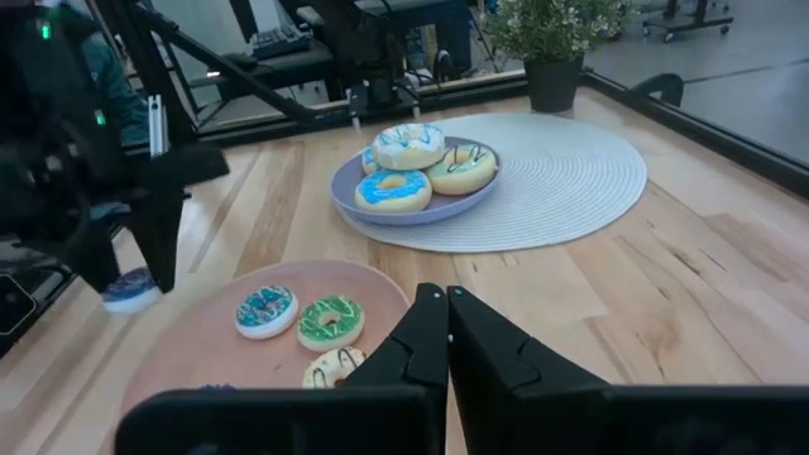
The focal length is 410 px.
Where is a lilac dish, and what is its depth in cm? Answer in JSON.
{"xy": [448, 206], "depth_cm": 40.3}
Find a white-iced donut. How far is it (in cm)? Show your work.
Pixel: (408, 145)
Endpoints: (372, 147), (444, 147)
Size in the image = 444 - 372 = 72 px
Real size ≈ 7.9 cm
Depth = focal length · real size / size in the image = 410 · 7.9 / 72 = 45.0 cm
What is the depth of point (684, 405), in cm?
3.5
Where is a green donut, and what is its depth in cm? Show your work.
Pixel: (333, 317)
Endpoints: (298, 323), (363, 323)
Size in the image = 363 - 298 = 65 px
Real size ≈ 4.8 cm
Depth = focal length · real size / size in the image = 410 · 4.8 / 65 = 30.3 cm
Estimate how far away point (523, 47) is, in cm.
59.7
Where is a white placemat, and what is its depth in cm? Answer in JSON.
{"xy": [571, 183], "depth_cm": 44.7}
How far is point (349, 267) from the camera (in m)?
0.344
